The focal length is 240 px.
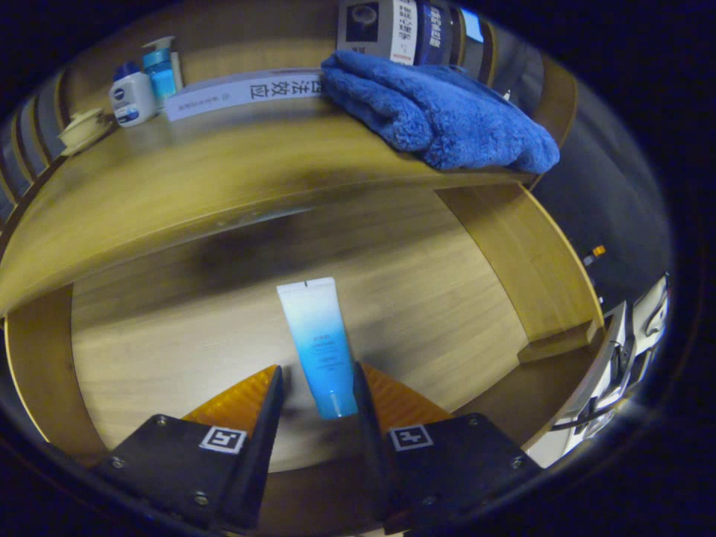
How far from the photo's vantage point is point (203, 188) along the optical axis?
0.096 metres

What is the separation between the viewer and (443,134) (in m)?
0.105

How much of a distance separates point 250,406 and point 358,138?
186 mm

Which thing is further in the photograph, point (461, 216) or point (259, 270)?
point (461, 216)

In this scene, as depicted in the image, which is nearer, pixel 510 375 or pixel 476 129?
pixel 476 129

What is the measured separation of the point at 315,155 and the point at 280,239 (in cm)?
11.7

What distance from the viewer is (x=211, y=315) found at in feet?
0.557

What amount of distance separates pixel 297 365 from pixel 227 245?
14.0 centimetres

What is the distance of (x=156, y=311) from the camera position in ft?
0.518

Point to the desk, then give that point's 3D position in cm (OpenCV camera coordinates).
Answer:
(159, 186), at (-10.6, -5.5, 9.3)

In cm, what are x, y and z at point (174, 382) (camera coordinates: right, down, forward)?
(-14.2, 10.4, 13.3)

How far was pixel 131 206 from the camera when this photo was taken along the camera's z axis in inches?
3.28

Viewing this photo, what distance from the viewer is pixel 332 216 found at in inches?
9.70

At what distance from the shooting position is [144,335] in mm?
143

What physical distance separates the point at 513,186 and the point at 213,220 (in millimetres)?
250

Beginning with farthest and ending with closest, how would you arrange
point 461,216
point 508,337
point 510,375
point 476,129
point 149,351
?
point 461,216 > point 508,337 > point 510,375 > point 149,351 > point 476,129

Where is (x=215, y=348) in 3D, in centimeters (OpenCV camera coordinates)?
(-10.9, 7.2, 15.7)

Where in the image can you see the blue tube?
[318,344]

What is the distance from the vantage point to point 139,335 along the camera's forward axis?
0.142m
